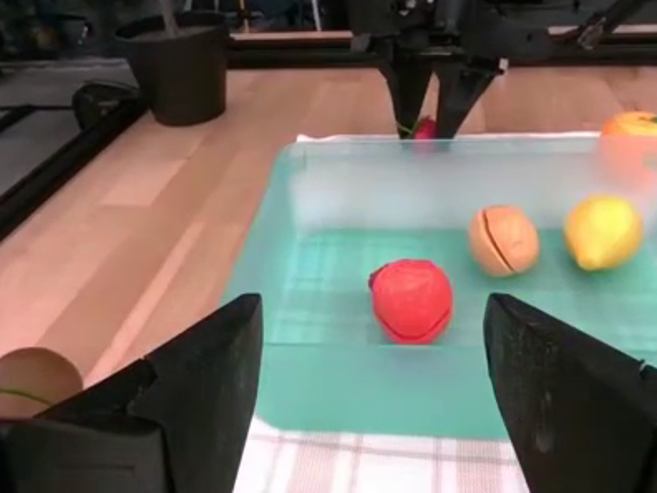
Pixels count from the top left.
Someone behind the camera has a finger on the lemon. Should I tell them to slide it left or right to reach the red fruit at (410,299)?
left
Mirror the photo across its vertical centre line. From the red fruit at (410,299), which way is the lemon now, right or left?
left
